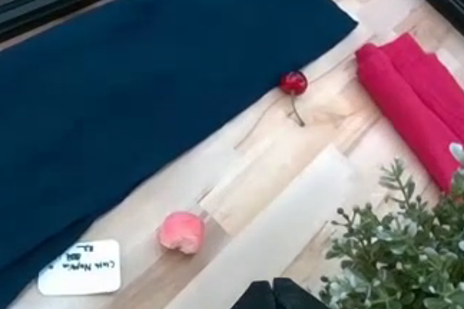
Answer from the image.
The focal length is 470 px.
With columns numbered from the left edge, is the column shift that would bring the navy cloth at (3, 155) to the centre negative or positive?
positive

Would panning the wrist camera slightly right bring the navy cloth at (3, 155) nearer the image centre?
no

